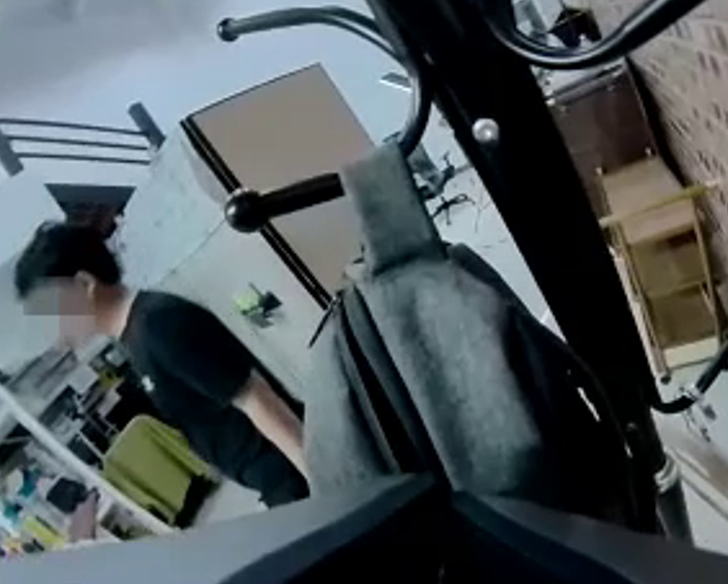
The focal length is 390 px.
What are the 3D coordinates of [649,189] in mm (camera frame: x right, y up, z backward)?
(1090, 406, -1227)

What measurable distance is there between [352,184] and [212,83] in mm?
4944

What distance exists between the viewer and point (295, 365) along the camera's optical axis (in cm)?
215.3

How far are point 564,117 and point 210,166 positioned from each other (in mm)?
1480

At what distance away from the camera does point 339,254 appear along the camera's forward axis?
1785 mm

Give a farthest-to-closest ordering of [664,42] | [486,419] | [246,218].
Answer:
[664,42]
[246,218]
[486,419]

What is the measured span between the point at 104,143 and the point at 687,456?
186.00 inches

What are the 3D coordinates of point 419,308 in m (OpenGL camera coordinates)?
(0.020, -0.006, -0.145)

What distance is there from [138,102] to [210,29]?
1174mm

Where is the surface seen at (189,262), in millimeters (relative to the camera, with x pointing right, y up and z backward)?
(-891, 148, -1979)

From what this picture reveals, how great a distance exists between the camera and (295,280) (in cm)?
169.2

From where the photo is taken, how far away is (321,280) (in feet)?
5.674

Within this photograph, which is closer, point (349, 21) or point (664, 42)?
point (349, 21)

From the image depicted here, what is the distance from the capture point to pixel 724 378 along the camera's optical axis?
3.688 feet

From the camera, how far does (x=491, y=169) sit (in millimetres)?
182

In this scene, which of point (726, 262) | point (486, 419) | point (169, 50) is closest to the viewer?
point (486, 419)

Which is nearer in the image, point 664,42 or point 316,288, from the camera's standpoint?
point 664,42

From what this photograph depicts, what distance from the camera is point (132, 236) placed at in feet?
6.884

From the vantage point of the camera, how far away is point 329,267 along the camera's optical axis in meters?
1.754

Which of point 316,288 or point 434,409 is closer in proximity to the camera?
point 434,409

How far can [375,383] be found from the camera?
14.3 cm

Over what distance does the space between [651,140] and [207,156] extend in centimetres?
189.1

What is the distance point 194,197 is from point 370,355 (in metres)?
1.703
